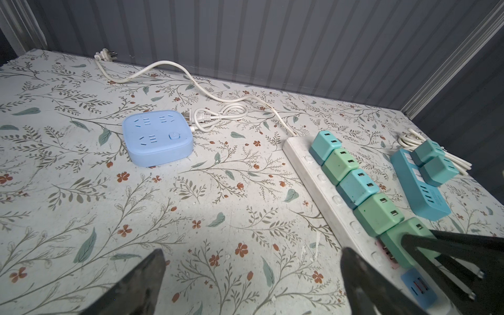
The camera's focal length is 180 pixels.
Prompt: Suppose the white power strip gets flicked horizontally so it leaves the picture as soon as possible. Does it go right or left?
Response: Right.

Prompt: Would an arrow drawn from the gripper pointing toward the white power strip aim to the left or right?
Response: Right.

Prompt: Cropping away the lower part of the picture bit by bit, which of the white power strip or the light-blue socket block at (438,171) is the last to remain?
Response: The light-blue socket block.

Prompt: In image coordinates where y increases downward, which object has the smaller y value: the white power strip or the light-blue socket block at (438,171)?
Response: The light-blue socket block.

